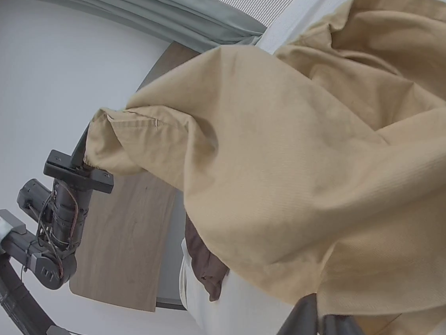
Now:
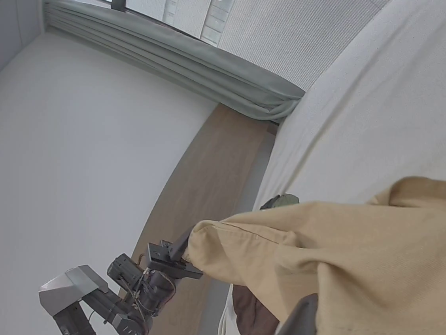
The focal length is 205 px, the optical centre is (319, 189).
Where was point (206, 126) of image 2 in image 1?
[158, 66]
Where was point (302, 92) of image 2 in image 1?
[264, 28]
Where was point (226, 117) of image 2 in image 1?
[180, 56]
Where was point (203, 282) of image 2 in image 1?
[158, 232]
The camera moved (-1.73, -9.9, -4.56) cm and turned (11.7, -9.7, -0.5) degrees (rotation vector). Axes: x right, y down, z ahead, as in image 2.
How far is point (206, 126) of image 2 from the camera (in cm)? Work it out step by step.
In image 1: (158, 66)
Lens distortion: too large to triangulate
Depth by eye ≈ 115.8 cm
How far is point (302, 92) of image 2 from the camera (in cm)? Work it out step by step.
In image 1: (264, 28)
Lens distortion: too large to triangulate
Depth by eye ≈ 131.3 cm
